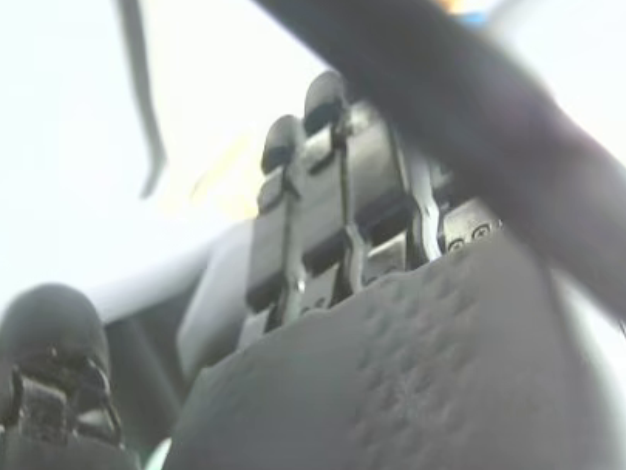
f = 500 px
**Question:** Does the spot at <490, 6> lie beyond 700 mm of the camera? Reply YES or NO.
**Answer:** NO.

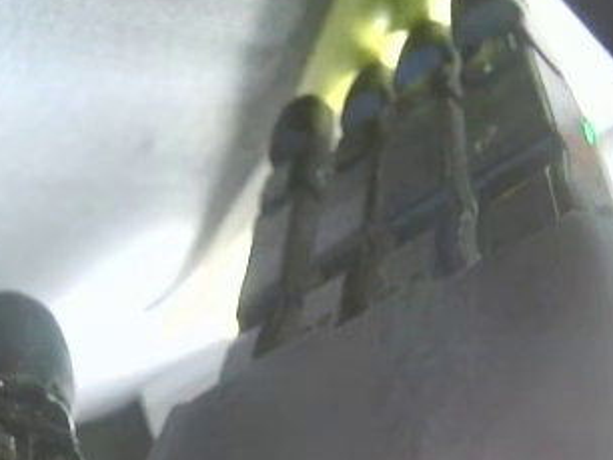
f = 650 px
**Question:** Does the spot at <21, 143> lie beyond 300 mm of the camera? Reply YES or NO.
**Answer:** NO.

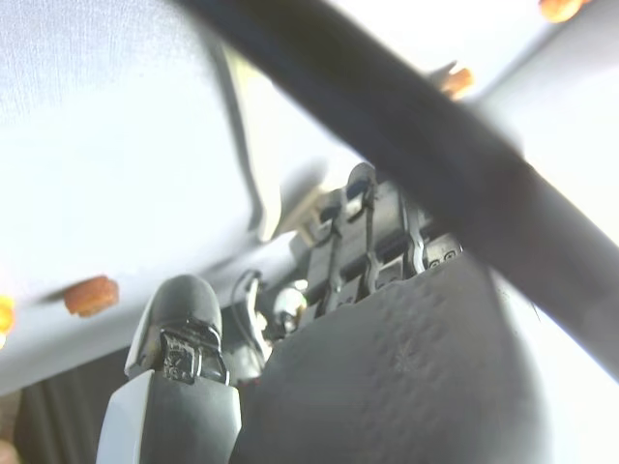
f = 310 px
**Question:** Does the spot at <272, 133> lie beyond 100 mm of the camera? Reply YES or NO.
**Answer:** YES.

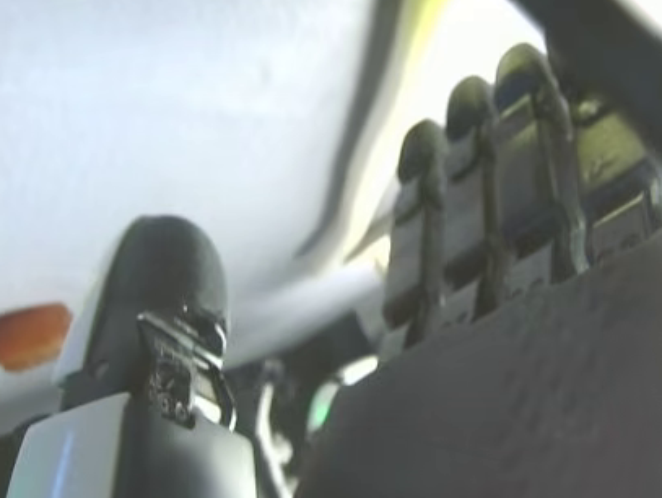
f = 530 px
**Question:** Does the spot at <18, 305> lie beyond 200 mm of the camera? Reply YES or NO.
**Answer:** YES.

